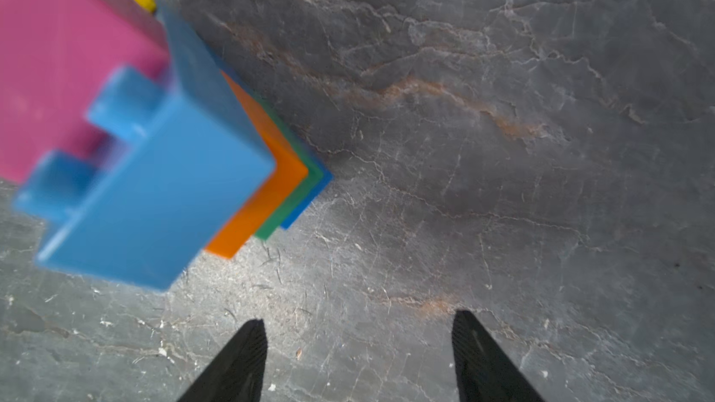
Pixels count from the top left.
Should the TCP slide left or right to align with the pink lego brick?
Hmm, left.
